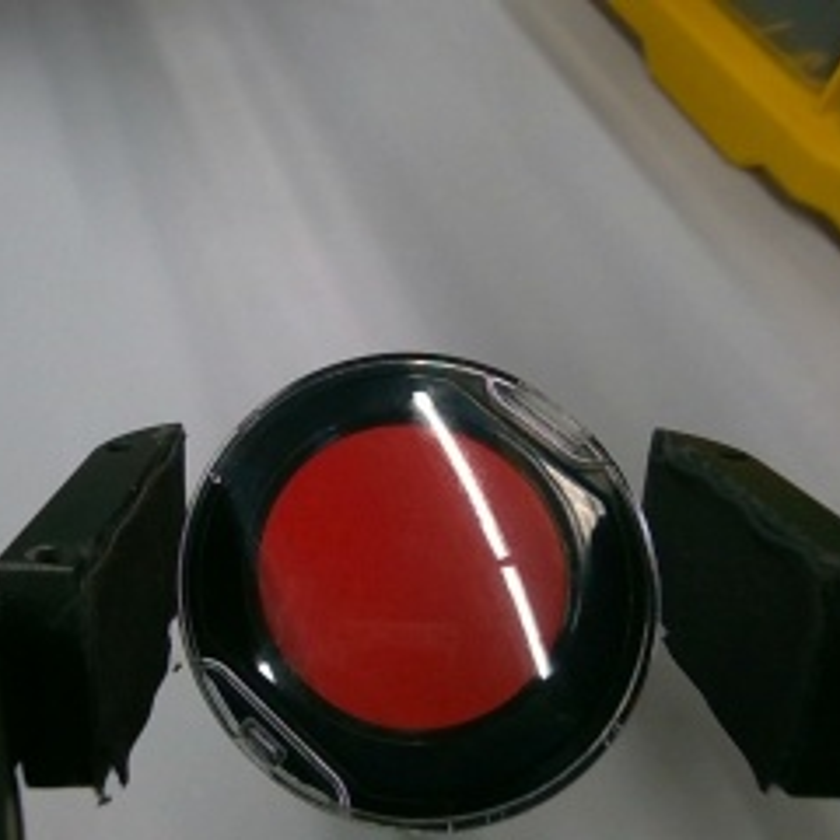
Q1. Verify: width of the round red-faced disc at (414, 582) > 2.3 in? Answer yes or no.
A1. No.

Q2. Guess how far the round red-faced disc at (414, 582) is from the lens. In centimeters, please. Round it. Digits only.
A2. 8

